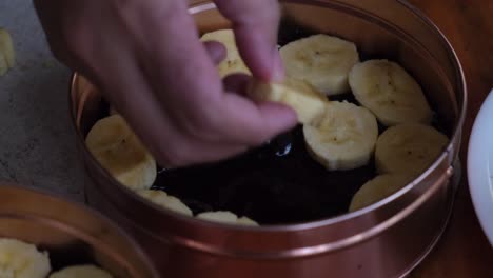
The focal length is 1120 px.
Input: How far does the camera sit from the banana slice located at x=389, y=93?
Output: 458 millimetres
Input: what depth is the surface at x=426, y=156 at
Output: 428 millimetres
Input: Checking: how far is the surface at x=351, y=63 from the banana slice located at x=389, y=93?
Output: 22 millimetres
